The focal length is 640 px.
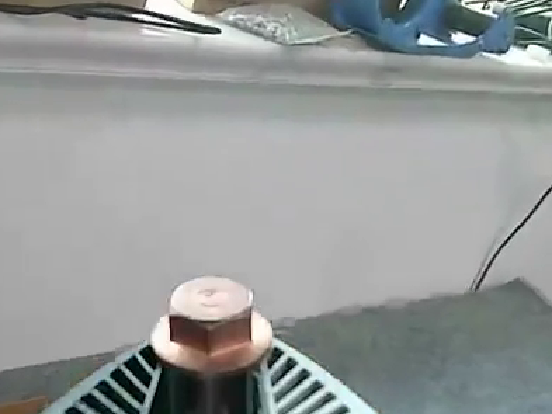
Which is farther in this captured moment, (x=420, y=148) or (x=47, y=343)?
(x=420, y=148)

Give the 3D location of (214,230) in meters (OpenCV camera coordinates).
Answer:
(-0.050, 0.019, 0.517)

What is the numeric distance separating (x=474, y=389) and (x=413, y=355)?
0.06m

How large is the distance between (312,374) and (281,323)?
507 millimetres

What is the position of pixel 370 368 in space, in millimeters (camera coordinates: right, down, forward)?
(84, 145, 576)

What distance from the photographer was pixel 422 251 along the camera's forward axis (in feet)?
2.24

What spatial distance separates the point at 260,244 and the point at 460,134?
8.83 inches

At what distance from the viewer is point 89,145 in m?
0.41

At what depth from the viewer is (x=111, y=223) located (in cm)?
45.7

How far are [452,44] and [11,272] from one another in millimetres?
400

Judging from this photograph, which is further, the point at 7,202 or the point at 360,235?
the point at 360,235

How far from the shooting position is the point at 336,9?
51.5 cm

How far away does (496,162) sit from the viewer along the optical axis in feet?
2.23

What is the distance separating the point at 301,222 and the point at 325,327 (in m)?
0.12

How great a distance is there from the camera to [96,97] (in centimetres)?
40.1

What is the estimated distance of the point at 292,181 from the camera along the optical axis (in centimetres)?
53.6

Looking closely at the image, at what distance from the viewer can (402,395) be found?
0.55 metres

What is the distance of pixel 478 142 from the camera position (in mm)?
648

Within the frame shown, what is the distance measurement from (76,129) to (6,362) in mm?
192

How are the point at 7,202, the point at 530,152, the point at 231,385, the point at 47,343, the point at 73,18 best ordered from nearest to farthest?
the point at 231,385, the point at 73,18, the point at 7,202, the point at 47,343, the point at 530,152

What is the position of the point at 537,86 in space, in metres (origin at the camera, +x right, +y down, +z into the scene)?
(0.245, -0.113, 0.637)

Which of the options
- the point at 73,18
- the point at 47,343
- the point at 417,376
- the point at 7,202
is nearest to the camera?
the point at 73,18

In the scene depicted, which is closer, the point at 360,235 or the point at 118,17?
the point at 118,17
